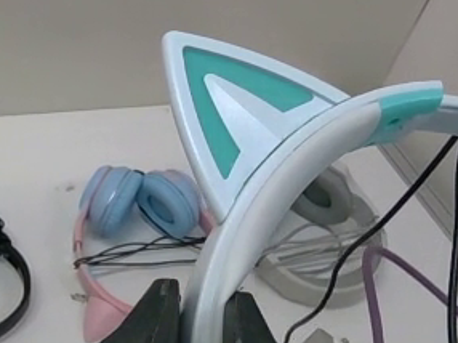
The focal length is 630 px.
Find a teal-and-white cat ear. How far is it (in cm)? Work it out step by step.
Pixel: (241, 101)
Endpoints: (165, 38), (272, 148)
Size in the image = √((272 - 165)² + (148 - 38)²) = 153 px
True size ≈ 3.9 cm
Depth = focal length · true size / size in the image = 630 · 3.9 / 153 = 16.1 cm
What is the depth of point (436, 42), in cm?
102.8
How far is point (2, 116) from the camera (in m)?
0.84
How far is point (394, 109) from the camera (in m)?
0.17
